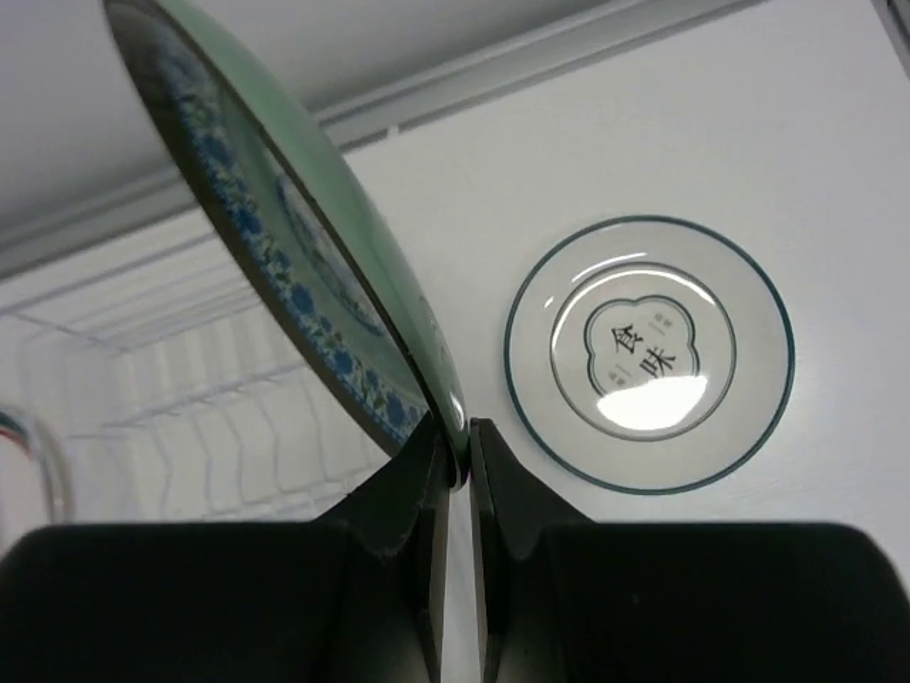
* **the rimmed plate at [649, 337] span across:** 20.9 cm
